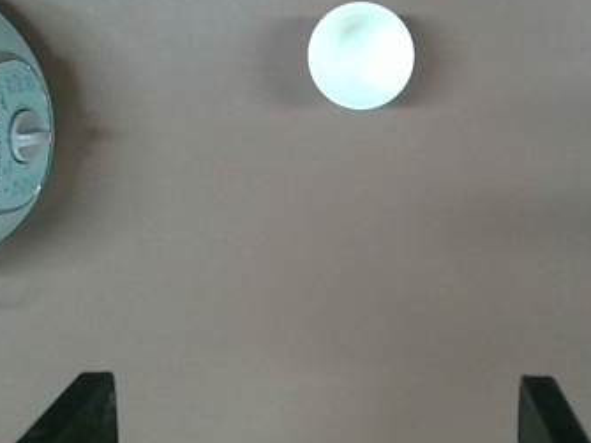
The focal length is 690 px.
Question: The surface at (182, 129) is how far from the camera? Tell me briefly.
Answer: 600 millimetres, roughly.

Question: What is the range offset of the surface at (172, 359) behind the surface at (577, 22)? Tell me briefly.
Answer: Roughly 124 millimetres farther from the camera.

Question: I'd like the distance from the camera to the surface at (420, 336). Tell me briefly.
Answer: About 624 millimetres from the camera.

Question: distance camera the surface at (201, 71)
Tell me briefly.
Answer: Roughly 584 millimetres from the viewpoint.

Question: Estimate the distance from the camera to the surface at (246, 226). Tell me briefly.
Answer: Roughly 616 millimetres from the viewpoint.

